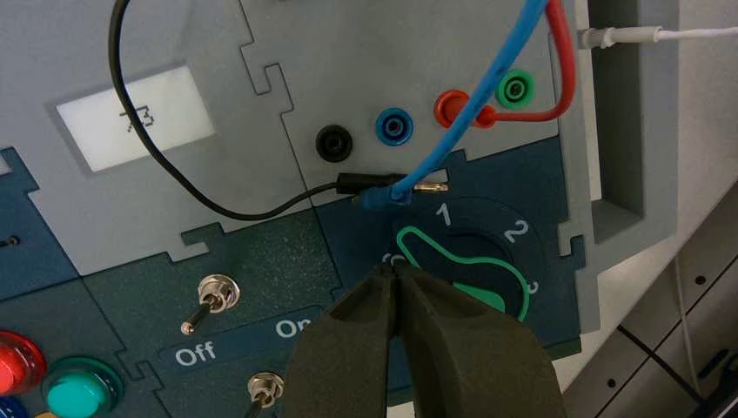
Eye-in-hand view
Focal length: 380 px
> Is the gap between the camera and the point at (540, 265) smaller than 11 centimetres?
No.
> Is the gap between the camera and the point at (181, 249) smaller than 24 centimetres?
Yes.
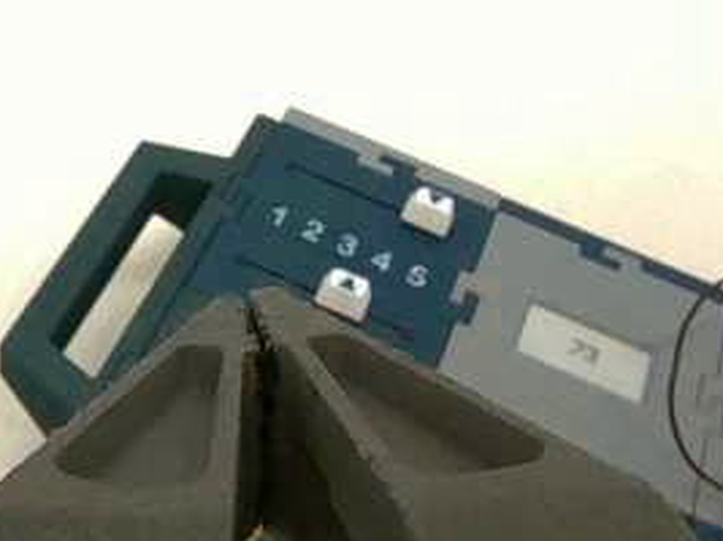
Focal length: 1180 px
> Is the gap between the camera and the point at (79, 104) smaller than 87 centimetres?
Yes.
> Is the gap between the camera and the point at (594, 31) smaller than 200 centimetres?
Yes.
